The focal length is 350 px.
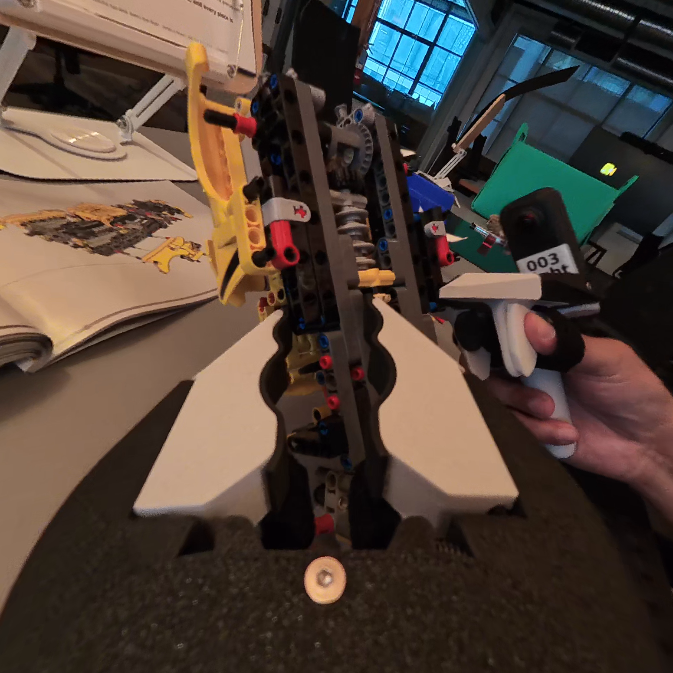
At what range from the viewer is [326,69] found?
4.334 feet

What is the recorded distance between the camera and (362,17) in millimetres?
3633

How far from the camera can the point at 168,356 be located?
0.751 ft

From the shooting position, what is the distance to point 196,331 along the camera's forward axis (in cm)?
25.7

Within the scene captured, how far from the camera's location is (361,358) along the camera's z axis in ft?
0.476

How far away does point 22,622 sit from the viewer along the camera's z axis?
4.8cm

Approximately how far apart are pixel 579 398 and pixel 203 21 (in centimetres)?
49.3

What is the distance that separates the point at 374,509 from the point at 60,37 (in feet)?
1.338

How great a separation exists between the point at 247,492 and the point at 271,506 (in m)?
0.011

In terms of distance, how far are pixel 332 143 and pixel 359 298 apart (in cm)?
6.9

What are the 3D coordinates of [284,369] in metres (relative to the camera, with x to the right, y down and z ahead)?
(-0.017, 0.011, 0.113)

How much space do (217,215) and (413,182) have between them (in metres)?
0.590

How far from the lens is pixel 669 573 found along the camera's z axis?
0.316m

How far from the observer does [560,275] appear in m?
0.205

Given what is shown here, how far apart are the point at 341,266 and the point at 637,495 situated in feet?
1.085

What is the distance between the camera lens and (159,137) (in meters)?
0.549

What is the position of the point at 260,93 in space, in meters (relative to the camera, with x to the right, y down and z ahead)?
(-0.030, -0.095, 0.137)

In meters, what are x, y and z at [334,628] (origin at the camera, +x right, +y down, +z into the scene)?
(0.000, 0.038, 0.045)
